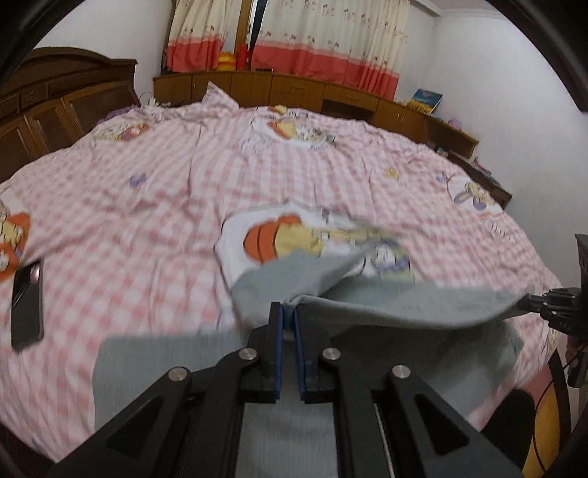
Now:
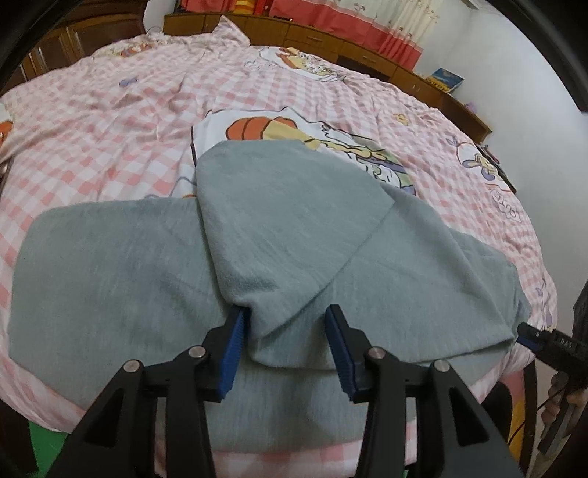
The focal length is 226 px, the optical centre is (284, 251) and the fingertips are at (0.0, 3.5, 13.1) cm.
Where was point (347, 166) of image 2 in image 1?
[348, 267]
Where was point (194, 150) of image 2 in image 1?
[224, 277]
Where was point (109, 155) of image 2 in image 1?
[147, 275]
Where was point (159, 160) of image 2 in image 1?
[197, 286]
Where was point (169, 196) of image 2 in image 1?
[218, 325]
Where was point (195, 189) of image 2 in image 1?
[239, 321]
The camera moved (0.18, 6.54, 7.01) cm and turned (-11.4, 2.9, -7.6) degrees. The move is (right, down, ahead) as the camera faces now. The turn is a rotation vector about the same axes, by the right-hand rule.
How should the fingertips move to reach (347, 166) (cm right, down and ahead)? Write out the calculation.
Same point in image 1: (348, 267)
Lens distortion: too large to triangulate
Estimated depth ≈ 21.0 cm
Right of the camera ≈ 6.3 cm
Down from the camera ≈ -8.6 cm
From the fingertips = (right, down, depth) - fingertips = (6.3, -8.6, 21.0) - (0.0, 3.5, 13.1) = (6.3, -12.1, 7.9) cm
Would the fingertips close on that exact spot? no
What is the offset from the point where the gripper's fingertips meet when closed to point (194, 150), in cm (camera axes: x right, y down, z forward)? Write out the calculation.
Same point in image 1: (224, 277)
Lens distortion: too large to triangulate
Estimated depth ≈ 18.8 cm
Right of the camera ≈ -8.6 cm
Down from the camera ≈ -9.6 cm
From the fingertips = (right, down, depth) - fingertips = (-8.6, -9.6, 18.8) - (0.0, 3.5, 13.1) = (-8.6, -13.1, 5.7) cm
Would the fingertips close on that exact spot? no
